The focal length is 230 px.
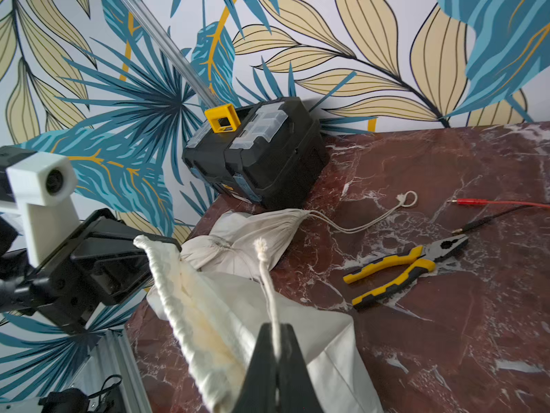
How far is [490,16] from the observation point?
1.031 ft

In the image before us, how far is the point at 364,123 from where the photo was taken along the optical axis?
0.554m

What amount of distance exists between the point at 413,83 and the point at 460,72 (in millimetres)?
70

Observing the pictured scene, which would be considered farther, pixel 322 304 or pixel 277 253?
pixel 277 253

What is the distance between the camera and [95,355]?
666 millimetres

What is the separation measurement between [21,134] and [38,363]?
1.809ft

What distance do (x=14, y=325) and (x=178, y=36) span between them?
2.709 ft

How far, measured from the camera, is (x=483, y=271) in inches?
11.65

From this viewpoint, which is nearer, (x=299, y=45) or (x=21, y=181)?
(x=21, y=181)

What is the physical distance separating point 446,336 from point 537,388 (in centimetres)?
7.4

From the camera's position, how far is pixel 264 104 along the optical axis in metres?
0.535

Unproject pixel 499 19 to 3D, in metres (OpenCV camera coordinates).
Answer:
(0.307, -0.238, 0.311)

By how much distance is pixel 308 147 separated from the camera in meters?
0.509

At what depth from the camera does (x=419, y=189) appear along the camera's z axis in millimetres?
406

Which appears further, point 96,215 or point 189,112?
point 189,112

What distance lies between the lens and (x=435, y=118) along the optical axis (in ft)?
1.502

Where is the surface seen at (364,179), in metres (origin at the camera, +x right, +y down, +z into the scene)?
(0.190, -0.055, 0.488)
